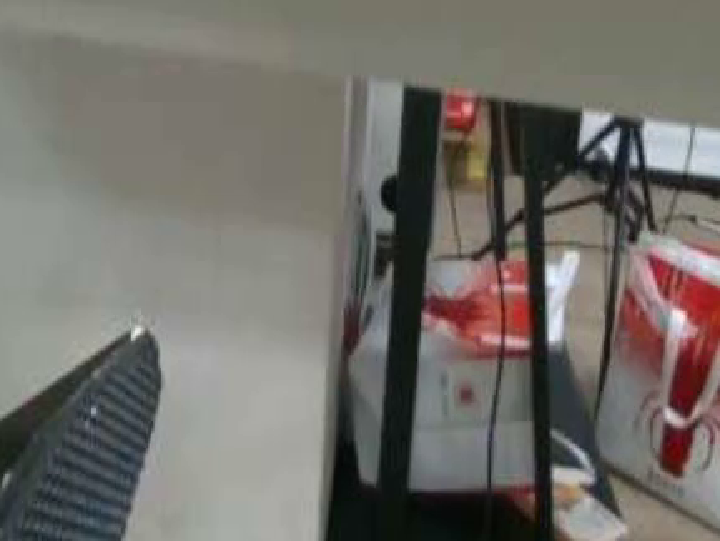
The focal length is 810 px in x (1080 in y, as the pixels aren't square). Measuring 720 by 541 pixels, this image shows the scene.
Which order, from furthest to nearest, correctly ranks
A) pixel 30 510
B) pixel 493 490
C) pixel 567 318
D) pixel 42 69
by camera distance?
pixel 567 318 > pixel 493 490 > pixel 42 69 > pixel 30 510

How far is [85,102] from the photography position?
808 millimetres

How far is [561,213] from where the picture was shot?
8.183ft

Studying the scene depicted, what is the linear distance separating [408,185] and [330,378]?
0.618ft

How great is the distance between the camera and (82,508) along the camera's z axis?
0.099 metres

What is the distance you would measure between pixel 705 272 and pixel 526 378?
16.65 inches

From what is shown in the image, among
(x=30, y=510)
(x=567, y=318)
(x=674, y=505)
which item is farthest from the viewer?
(x=567, y=318)

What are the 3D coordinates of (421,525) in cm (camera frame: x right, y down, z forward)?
(8.7, 26.2, 111.0)

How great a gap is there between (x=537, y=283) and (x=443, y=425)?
20.6 centimetres

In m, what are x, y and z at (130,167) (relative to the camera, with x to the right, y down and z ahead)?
(-0.226, -0.077, 0.824)

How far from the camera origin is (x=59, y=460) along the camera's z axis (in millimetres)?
93

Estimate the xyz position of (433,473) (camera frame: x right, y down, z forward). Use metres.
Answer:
(0.102, 0.206, 1.092)

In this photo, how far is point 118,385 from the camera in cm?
10.8

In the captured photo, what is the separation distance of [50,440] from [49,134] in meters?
0.782

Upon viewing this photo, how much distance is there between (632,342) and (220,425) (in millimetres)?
750

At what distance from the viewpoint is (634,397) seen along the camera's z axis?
134.2cm

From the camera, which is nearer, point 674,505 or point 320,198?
point 320,198

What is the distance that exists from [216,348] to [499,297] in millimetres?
470

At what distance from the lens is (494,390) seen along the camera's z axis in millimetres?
1056

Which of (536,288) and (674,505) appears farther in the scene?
(674,505)

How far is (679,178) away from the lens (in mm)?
2911

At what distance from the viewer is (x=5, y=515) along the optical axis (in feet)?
0.276
